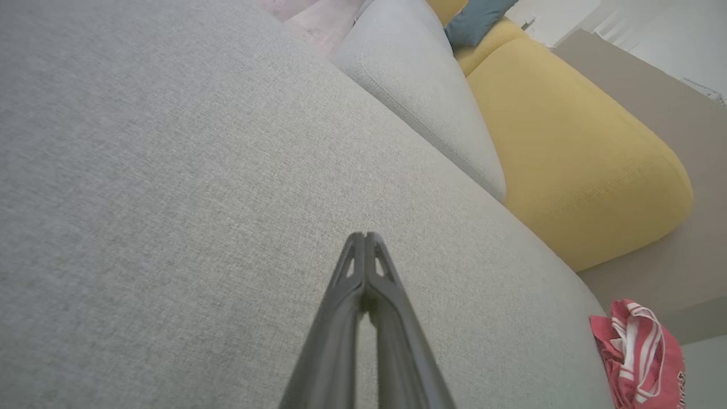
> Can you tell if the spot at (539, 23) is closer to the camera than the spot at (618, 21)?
No.
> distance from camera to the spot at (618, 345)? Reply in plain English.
Measured from the camera, the spot at (618, 345) is 16.4 inches away.
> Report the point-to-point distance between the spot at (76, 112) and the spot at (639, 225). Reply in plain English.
The segment joining the spot at (76, 112) and the spot at (639, 225) has a length of 39.4 inches.
